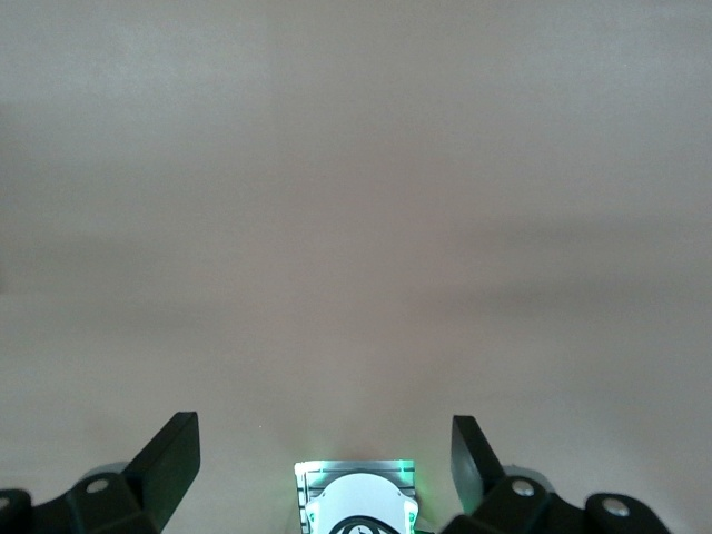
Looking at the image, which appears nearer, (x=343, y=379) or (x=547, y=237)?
(x=547, y=237)

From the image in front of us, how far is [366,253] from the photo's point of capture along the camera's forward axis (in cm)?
59.0

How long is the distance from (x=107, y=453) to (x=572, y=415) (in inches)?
29.66

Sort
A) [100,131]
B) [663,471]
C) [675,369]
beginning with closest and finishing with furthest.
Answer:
1. [100,131]
2. [675,369]
3. [663,471]

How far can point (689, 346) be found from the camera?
627 mm

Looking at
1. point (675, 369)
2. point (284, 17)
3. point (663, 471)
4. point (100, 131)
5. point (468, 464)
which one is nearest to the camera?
point (468, 464)

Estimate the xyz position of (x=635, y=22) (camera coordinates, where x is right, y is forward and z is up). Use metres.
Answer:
(0.323, 0.498, 0.287)

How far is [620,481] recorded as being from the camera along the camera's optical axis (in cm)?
70.6

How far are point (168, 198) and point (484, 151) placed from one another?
41.8 cm

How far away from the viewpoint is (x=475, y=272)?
0.597 m

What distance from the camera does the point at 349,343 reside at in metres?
0.634

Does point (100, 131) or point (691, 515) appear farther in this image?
point (691, 515)

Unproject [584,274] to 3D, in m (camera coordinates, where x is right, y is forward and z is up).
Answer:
(0.314, 0.595, -0.008)

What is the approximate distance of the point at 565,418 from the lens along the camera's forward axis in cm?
67.0

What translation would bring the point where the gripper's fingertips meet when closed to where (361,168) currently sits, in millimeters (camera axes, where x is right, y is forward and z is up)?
(14, 392, 189)

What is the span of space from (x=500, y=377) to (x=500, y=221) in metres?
0.240

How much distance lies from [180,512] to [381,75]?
0.772 m

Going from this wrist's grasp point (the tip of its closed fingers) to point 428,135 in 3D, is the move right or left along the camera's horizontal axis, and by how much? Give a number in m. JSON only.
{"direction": "right", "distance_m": 0.099}

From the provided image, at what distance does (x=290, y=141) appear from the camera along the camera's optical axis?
0.546 metres

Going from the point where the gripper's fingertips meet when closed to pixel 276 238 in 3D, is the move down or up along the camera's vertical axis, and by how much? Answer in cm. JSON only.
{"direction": "up", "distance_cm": 10.1}

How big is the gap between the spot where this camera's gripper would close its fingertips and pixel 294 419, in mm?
552

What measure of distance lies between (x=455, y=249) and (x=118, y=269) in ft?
1.549

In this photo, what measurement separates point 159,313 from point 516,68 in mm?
580

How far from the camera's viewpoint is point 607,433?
677mm

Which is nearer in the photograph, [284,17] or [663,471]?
[284,17]

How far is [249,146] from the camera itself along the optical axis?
21.60 inches

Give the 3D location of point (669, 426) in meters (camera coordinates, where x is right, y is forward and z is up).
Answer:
(0.488, 0.671, -0.249)
